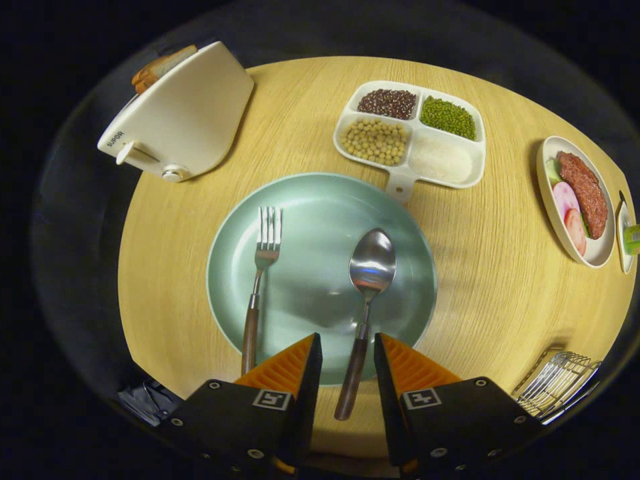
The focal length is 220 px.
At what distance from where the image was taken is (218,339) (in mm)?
225

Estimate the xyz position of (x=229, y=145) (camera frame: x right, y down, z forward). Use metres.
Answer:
(-0.122, -0.141, 0.243)

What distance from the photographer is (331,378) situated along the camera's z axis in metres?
0.162

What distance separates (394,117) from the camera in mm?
203

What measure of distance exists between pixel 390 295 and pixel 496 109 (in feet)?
1.135

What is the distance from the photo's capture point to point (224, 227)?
0.201 meters

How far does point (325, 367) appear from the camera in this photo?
175 millimetres

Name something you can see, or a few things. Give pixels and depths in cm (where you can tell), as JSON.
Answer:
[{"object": "toaster", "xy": [183, 113]}, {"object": "fork", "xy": [251, 328], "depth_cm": 17.5}, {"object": "spoon", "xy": [367, 294], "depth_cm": 17.9}, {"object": "plate", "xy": [317, 201], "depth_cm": 20.4}, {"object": "tabletop", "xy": [490, 267], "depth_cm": 16.5}, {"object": "wire cutlery holder", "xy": [557, 383]}]

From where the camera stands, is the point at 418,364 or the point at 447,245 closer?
the point at 418,364

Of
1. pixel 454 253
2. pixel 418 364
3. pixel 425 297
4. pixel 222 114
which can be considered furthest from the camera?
pixel 222 114

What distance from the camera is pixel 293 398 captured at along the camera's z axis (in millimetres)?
65

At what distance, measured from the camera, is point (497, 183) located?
0.570 feet

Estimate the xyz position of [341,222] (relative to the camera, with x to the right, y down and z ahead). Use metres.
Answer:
(0.019, -0.019, 0.198)

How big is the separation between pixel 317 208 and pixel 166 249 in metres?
0.240

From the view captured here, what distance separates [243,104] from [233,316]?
32.5 centimetres

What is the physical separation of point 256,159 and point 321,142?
0.083m

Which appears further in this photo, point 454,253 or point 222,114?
point 222,114

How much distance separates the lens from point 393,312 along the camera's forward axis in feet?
0.564
